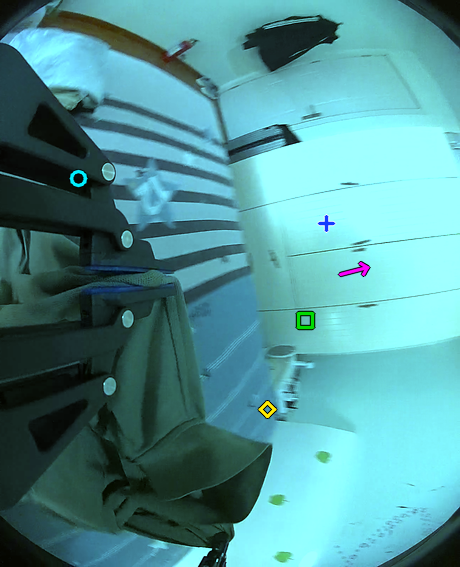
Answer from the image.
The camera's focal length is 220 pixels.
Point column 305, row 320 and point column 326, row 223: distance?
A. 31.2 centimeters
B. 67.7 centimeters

B

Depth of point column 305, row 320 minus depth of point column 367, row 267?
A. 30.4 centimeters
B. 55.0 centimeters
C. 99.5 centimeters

A

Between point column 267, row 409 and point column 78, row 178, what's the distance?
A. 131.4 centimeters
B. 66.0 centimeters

A

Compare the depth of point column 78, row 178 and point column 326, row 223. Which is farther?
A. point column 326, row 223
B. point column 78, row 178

A

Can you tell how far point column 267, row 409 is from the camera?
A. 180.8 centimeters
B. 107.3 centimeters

B

